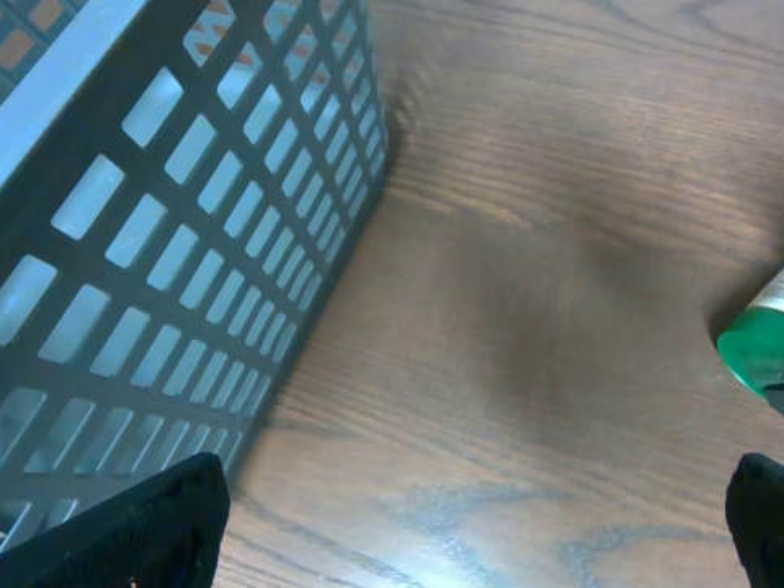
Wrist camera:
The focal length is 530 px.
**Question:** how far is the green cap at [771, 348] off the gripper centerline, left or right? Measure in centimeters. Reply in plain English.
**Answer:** It comes to 17.1 cm right.

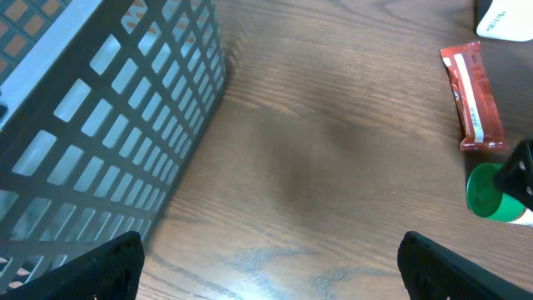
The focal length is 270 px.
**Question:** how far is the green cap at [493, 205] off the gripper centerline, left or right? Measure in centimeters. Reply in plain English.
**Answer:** It comes to 24.6 cm right.

